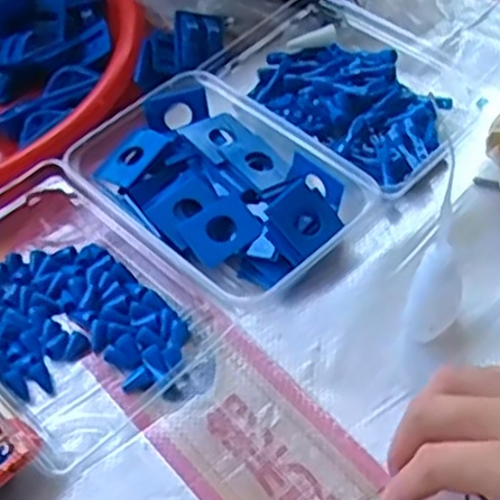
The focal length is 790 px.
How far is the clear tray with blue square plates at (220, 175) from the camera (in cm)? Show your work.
Edge pixels: (123, 110), (315, 266)
Physical span ≈ 14.7 cm
Span in pixels = sqrt((315 - 123)^2 + (266 - 110)^2) = 247 px
Distance from the camera = focal length * physical span / span in pixels = 790 * 14.7 / 247 = 47.0 cm
